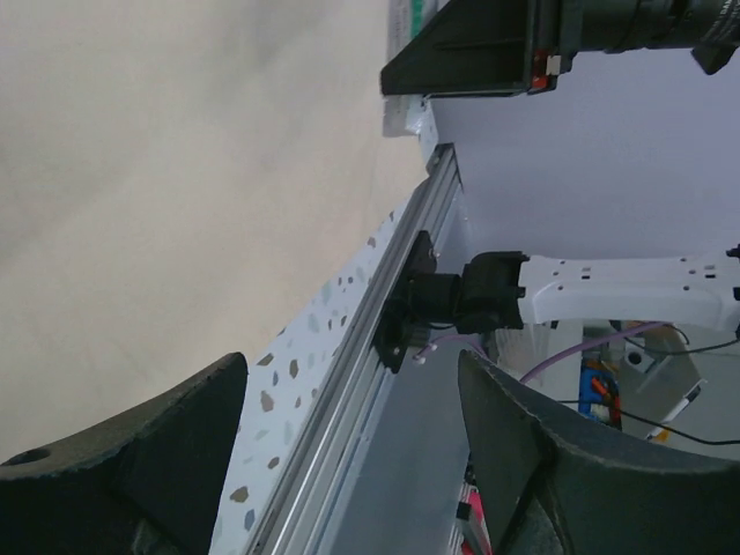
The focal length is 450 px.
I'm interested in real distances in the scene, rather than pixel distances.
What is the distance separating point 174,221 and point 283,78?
0.156 m

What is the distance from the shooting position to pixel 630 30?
9.20 inches

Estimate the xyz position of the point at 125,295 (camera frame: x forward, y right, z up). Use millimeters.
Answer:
(235, -132, -7)

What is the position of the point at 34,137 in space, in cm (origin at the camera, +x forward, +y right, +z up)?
(19.4, -15.0, 6.3)

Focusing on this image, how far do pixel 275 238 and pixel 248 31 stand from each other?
14.5cm

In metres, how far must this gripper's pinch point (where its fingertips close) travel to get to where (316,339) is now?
0.264

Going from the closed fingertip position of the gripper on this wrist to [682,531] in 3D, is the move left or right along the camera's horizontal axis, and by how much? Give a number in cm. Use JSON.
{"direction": "right", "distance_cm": 4.1}

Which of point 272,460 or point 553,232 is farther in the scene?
point 553,232

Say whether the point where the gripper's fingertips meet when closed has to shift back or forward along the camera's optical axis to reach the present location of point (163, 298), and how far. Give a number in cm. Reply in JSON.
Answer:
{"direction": "forward", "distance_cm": 10.8}

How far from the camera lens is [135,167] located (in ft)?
0.781

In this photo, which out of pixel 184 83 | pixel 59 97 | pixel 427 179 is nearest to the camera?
pixel 59 97

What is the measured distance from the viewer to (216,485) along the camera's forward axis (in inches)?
4.62

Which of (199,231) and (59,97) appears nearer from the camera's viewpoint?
(59,97)

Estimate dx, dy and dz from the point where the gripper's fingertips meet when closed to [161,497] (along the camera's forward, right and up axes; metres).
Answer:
(-0.062, -0.033, -0.017)

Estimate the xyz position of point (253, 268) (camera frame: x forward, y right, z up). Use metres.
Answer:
(0.323, -0.089, 0.009)

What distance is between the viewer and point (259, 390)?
13.36 inches

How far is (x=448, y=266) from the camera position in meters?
0.734

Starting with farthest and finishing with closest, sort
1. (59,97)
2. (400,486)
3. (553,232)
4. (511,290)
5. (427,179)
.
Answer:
(553,232) > (427,179) > (400,486) > (511,290) > (59,97)

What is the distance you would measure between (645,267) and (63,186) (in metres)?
0.473

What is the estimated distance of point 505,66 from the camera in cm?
23.3

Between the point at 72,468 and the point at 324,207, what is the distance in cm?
35.4

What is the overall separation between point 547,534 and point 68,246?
22.6 centimetres

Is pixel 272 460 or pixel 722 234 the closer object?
pixel 272 460

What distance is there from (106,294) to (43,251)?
3.6 cm

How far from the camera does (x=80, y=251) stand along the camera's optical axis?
21.3 cm

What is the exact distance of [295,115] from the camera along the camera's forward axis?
36.1 cm

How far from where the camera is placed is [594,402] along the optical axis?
256.0 centimetres
